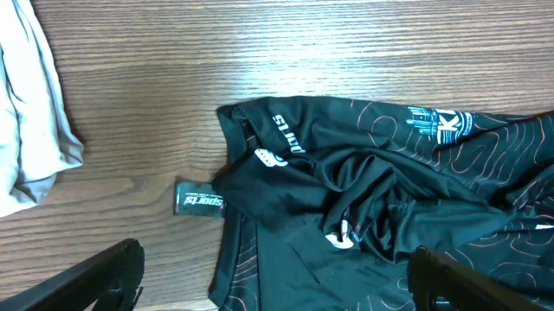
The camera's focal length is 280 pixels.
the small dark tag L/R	Left.
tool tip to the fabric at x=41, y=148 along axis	102 millimeters.
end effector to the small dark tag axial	132 millimeters.
